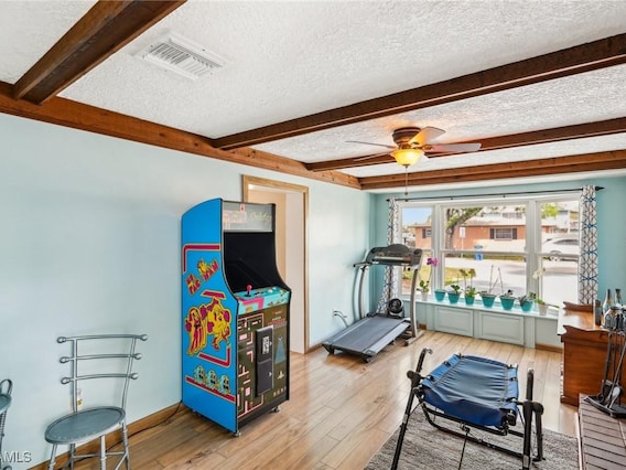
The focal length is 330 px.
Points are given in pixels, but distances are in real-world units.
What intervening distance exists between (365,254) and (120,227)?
4.23 m

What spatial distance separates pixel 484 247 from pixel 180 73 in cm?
522

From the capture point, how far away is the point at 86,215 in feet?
7.80

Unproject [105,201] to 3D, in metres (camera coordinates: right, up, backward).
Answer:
(-1.56, 0.25, -2.48)

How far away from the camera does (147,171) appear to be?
274 centimetres

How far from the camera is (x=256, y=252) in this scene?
326cm

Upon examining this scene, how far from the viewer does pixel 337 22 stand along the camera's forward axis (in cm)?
141

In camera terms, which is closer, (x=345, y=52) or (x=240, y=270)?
(x=345, y=52)

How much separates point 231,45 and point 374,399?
10.5 ft

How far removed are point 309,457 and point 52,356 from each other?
1912 mm

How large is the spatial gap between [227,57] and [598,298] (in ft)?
17.5

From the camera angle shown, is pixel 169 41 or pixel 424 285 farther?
pixel 424 285

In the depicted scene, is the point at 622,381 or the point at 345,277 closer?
the point at 622,381

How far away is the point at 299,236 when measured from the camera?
450 cm

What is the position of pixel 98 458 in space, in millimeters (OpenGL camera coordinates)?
(-1553, -1615, -2392)

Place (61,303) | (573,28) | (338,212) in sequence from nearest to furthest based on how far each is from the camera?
(573,28) < (61,303) < (338,212)

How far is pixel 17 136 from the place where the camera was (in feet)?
6.80

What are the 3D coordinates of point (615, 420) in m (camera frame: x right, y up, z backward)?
(2.06, -1.27, -2.32)

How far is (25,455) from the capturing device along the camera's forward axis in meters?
2.11

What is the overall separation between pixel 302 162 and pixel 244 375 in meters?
2.66

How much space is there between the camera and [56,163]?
2.24 meters

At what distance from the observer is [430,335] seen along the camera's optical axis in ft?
17.4

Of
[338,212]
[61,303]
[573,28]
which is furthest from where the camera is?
[338,212]
